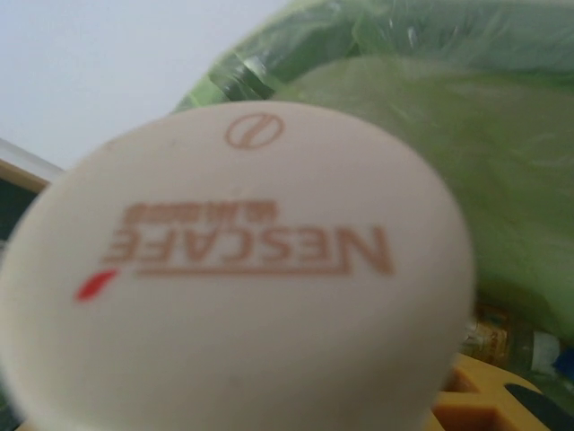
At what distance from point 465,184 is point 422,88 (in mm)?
55

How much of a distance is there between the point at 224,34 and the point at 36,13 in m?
0.181

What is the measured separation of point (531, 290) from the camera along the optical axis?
0.705 feet

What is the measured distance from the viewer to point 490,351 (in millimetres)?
269

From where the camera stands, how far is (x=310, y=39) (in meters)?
0.130

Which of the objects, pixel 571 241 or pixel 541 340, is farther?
pixel 541 340

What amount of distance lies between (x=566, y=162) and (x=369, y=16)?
7.9 cm

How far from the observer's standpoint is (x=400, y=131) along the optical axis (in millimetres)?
155

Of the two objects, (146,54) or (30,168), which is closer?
(146,54)

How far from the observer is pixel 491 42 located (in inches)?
3.88

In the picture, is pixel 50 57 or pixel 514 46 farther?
pixel 50 57

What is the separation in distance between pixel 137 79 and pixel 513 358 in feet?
1.510

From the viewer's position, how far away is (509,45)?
96 millimetres

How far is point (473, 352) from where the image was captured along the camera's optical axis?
0.275 metres

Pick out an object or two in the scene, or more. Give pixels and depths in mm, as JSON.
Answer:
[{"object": "green bag", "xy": [448, 153], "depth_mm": 148}]

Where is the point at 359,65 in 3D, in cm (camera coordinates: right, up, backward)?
(2.8, 5.7, -13.5)

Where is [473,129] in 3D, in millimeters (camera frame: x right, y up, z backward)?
(69, 30, -128)

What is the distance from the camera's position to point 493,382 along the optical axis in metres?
0.063
